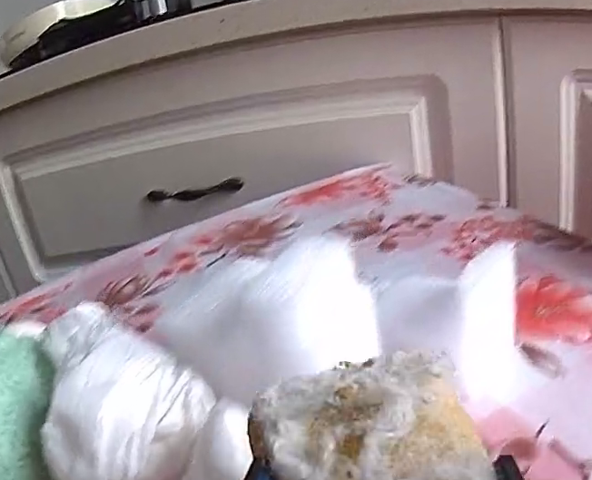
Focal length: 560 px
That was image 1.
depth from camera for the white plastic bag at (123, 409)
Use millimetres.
Its depth is about 208 mm.
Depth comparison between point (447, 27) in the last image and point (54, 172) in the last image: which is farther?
The farther one is point (54, 172) in the last image.
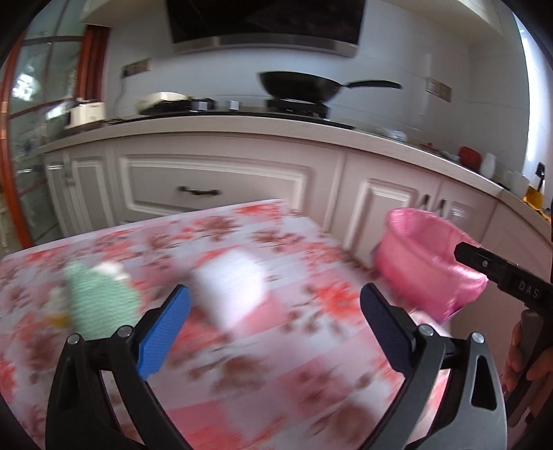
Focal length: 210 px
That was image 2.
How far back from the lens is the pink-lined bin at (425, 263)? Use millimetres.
About 249 mm.
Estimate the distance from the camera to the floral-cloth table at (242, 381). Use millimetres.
Roughly 165 mm from the viewpoint.
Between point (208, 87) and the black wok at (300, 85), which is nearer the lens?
The black wok at (300, 85) is closer to the camera.
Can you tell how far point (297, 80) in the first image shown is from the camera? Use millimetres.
Point (297, 80) in the first image shown sits about 598 mm away.
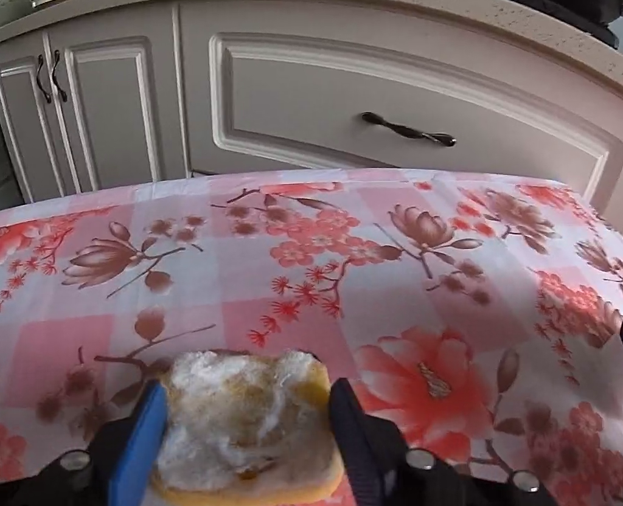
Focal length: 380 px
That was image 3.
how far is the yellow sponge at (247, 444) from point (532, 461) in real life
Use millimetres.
Estimated: 133 mm.
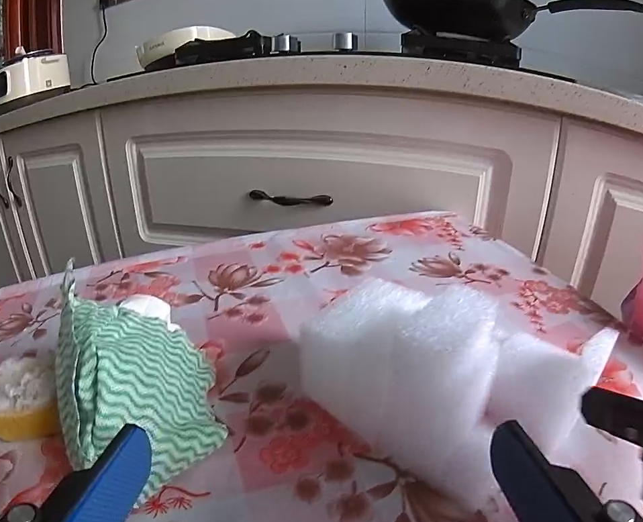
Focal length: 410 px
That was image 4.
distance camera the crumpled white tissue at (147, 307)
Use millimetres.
That's 231 mm.
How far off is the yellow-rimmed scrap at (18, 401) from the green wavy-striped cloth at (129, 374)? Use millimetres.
Around 90 mm.
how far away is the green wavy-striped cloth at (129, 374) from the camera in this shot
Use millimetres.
Depth: 172 mm.
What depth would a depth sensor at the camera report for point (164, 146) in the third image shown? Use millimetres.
Around 661 mm.
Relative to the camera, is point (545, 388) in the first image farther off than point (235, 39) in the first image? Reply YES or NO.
NO
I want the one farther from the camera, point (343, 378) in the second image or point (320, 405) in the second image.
Point (343, 378) in the second image.
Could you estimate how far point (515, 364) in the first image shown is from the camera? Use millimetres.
It's roughly 265 mm from the lens.
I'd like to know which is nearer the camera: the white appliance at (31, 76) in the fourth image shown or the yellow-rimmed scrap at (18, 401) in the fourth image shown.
Pretty sure it's the yellow-rimmed scrap.
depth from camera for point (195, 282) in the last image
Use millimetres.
It's roughly 365 mm from the lens.
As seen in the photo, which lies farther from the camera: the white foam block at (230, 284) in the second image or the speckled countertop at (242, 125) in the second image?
The speckled countertop, it's more distant.
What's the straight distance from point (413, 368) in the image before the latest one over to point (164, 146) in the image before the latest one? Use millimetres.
Straight line: 645 mm.
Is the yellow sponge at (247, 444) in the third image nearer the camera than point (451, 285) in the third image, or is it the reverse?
The yellow sponge at (247, 444) in the third image, I think.
